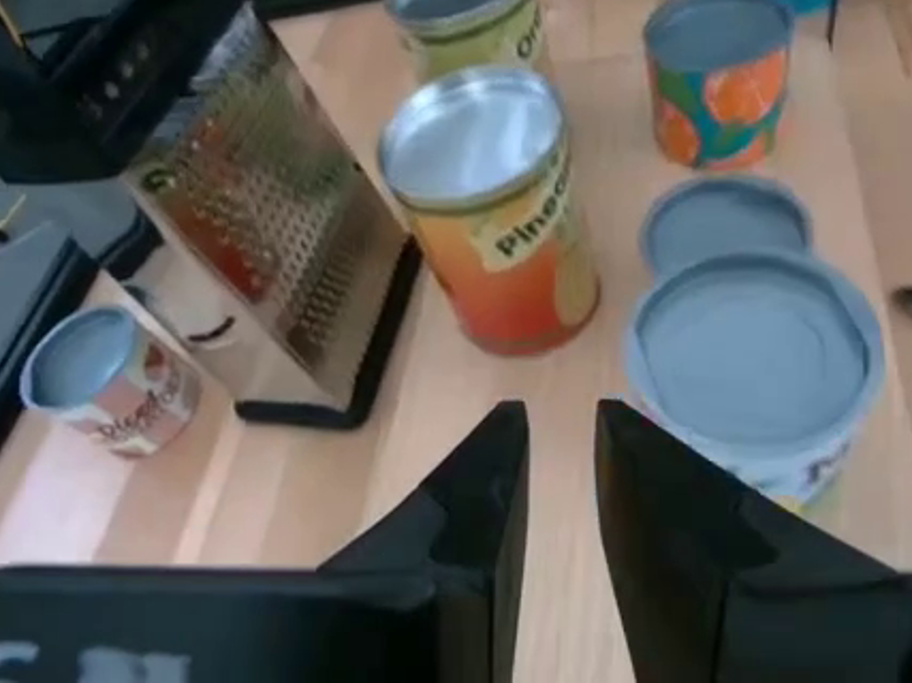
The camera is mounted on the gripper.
If a bug swapped left and right in a detector, which object would it wrongly call the left one, the pineapple can at pixel (488,203) or the orange-labelled can at pixel (718,73)?
the orange-labelled can
If the orange-labelled can at pixel (718,73) is ranked as less distant from the camera than the wide grey-topped can at pixel (757,361), is that ranking correct or wrong?
wrong
Turn the photo upside down with a half-turn. Is the pineapple can at pixel (488,203) then to the left or right of the wide grey-topped can at pixel (757,361)?
right
Suppose one were moved onto the camera's line of sight to the other, both keeping their distances. Which of the orange-labelled can at pixel (718,73) or the wide grey-topped can at pixel (757,361) would be blocked?
the orange-labelled can
Which image direction, left or right, takes a centred tool toward the dark perforated grater box at pixel (265,203)?
left
If pixels are streamed from the bottom row upward, does the wide grey-topped can at pixel (757,361) arrive after the pineapple can at pixel (488,203)?
no
